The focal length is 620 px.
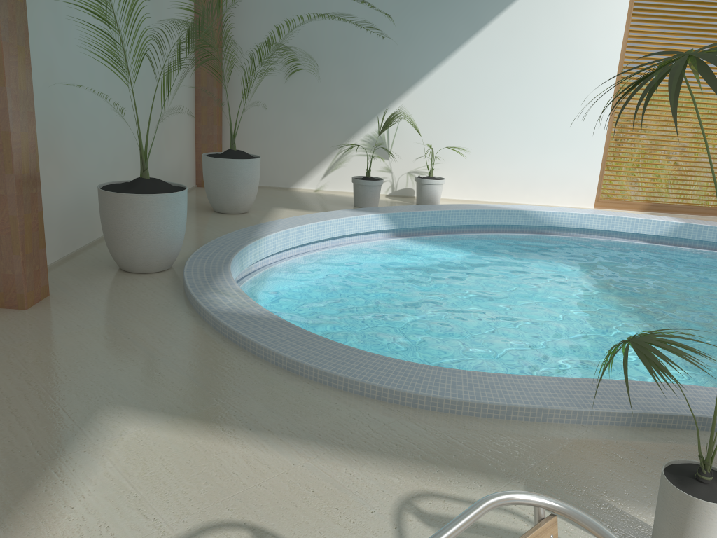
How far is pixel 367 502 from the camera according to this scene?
7.65ft

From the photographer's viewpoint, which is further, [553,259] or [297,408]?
[553,259]

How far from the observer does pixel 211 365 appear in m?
3.36

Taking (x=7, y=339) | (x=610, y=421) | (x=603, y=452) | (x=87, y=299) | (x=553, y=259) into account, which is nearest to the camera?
(x=603, y=452)

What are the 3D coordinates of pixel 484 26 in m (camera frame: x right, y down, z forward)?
(1.69, -3.26, 8.34)

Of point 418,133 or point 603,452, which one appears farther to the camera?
point 418,133

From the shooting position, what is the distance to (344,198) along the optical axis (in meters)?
8.60

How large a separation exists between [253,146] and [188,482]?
703 cm

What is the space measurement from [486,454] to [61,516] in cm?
168

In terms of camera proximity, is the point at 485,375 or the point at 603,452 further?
the point at 485,375

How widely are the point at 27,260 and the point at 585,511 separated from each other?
348 centimetres

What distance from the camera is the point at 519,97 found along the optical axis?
338 inches

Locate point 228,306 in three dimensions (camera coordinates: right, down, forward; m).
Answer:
(-0.84, 0.24, 4.01)

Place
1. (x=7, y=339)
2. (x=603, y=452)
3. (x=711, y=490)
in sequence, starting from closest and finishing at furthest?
(x=711, y=490)
(x=603, y=452)
(x=7, y=339)

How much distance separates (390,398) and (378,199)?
17.1ft

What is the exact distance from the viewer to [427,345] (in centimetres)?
448

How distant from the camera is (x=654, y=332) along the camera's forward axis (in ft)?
7.23

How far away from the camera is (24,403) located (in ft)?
9.38

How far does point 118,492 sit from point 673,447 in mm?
2395

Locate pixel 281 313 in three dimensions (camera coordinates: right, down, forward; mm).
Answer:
(-610, 351, 4899)

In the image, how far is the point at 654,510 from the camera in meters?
2.40

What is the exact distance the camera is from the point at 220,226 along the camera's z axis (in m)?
6.50

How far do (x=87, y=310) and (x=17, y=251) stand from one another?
1.81 feet
